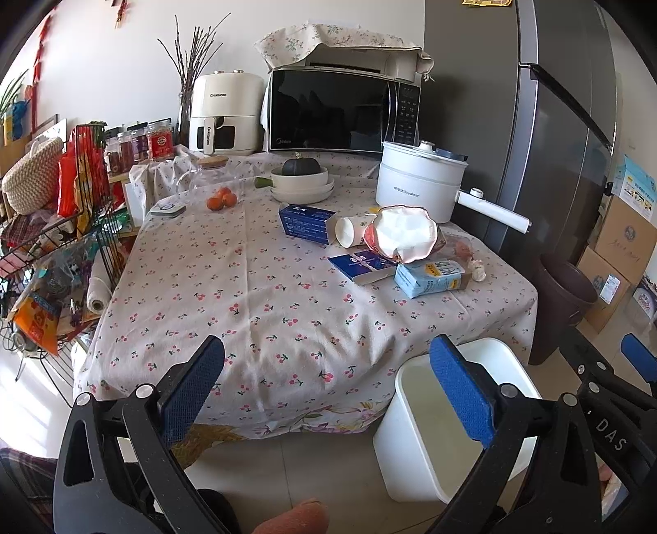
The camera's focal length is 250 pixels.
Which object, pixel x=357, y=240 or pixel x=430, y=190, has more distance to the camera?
pixel x=430, y=190
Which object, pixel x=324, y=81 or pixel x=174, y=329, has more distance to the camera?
pixel x=324, y=81
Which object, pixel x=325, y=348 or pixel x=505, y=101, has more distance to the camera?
pixel x=505, y=101
